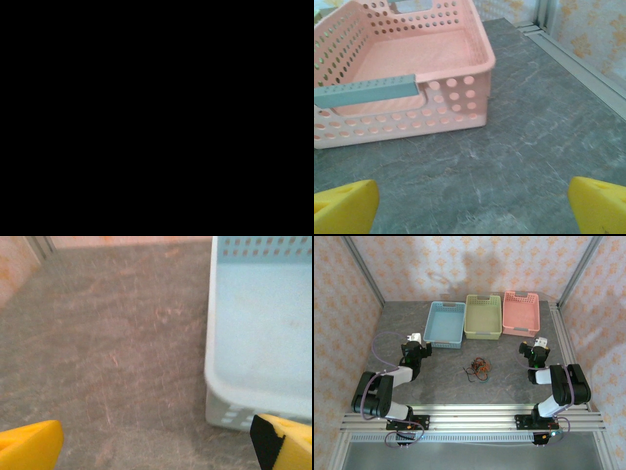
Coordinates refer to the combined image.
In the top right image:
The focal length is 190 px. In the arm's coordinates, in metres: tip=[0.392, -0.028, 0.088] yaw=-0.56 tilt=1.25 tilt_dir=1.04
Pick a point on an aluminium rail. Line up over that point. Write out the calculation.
Aluminium rail: pixel (579, 73)
Where the gripper would land: (481, 229)
Error right in the image ≈ 0.161 m
Error up in the image ≈ 0.216 m
Image right, in the arm's axes = (cos(yaw), sin(yaw)) = (cos(-0.56), sin(-0.56)) = (0.847, -0.531)
Image up, in the arm's axes = (-sin(yaw), cos(yaw)) = (0.531, 0.847)
Move = error right * image right + error up * image up = 0.161 * (0.847, -0.531) + 0.216 * (0.531, 0.847) = (0.251, 0.097) m
New position = tip + move = (0.392, -0.028) + (0.251, 0.097) = (0.643, 0.069) m
Distance to move = sqrt(0.251^2 + 0.097^2) = 0.269 m
Already lined up (within 0.02 m)? 0.269 >= 0.02, so no
